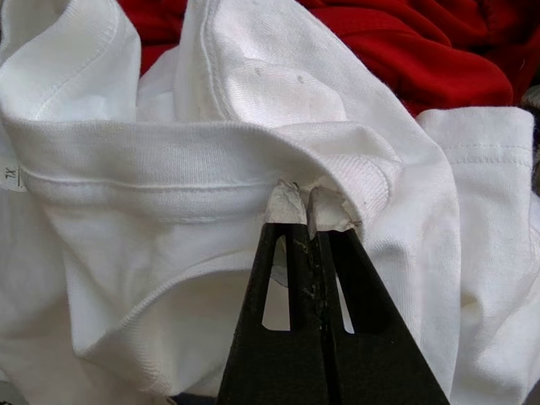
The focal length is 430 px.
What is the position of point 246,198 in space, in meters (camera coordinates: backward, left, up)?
(-0.123, 0.007, 0.001)

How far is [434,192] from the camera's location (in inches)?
5.79

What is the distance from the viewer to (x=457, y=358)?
159 mm

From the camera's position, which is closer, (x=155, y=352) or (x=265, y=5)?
(x=155, y=352)

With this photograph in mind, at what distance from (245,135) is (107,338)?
69mm

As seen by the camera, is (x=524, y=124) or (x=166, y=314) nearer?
(x=166, y=314)

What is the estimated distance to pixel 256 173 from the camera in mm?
122

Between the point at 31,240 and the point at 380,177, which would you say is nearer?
the point at 380,177

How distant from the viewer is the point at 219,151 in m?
0.120

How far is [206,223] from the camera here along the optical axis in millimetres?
125

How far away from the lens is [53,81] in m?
0.136

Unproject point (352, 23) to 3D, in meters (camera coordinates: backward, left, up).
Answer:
(-0.181, -0.033, 0.073)

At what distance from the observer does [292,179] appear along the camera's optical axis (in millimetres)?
121

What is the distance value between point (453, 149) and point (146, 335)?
0.129 m

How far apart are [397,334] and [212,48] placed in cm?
9.9

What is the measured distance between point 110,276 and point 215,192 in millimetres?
42

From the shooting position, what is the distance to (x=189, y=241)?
12.5 cm

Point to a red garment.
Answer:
(426, 39)
